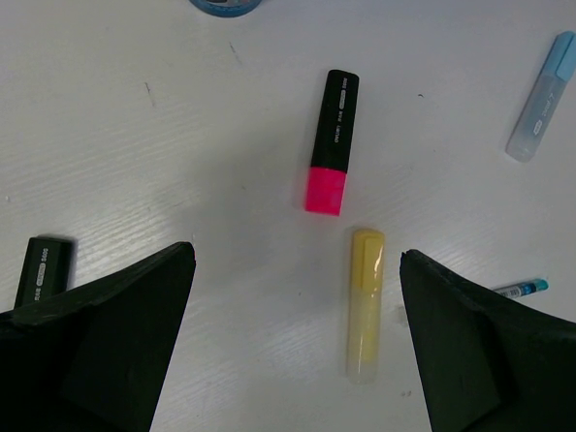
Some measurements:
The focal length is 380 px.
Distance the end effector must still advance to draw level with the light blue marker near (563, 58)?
Along the gripper's pointing direction, the light blue marker near (563, 58) lies ahead of the fingertips by 22.0 cm.
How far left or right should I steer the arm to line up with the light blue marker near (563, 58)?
The lateral offset of the light blue marker near (563, 58) from the gripper fingertips is 21.7 cm to the right.
